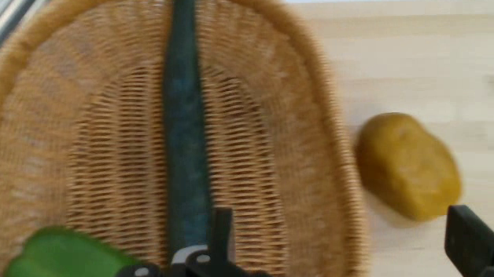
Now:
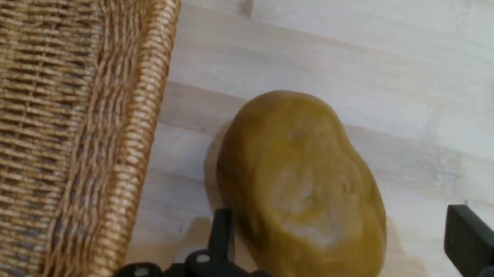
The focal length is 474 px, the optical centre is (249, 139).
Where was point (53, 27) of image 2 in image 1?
[238, 116]
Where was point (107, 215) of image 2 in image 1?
[347, 188]
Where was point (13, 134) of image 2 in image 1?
[243, 178]
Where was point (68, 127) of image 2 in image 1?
[270, 166]
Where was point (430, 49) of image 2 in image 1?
[443, 69]
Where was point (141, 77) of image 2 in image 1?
[333, 126]
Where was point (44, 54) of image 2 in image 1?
[239, 132]
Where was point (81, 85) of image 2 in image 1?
[267, 143]
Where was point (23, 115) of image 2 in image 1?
[244, 167]
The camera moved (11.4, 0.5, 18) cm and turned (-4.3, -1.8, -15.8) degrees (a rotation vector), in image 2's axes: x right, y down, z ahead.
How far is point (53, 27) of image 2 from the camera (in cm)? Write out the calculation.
In image 1: (238, 116)
Lens distortion: small
Corrected for the turn = (238, 116) rotated by (4.3, 1.8, 15.8) degrees = (264, 80)
Shift in x = 264 - 53 = 211 px
Pixels from centre = 264 - 249 = 15 px
Depth = (focal length · move right - pixels from centre · move ahead) / shift = (474 · 11.4 - 15 · 18) / 211 = (5403.6 - 270) / 211 = 5133.6 / 211 = 24.3 cm
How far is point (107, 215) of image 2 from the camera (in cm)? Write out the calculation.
In image 1: (347, 188)
Lens distortion: small
Corrected for the turn = (347, 188) rotated by (4.3, 1.8, 15.8) degrees = (349, 180)
Shift in x = 349 - 107 = 242 px
Pixels from centre = 349 - 249 = 100 px
Depth = (focal length · move right - pixels from centre · move ahead) / shift = (474 · 11.4 - 100 · 18) / 242 = (5403.6 - 1800) / 242 = 3603.6 / 242 = 14.9 cm
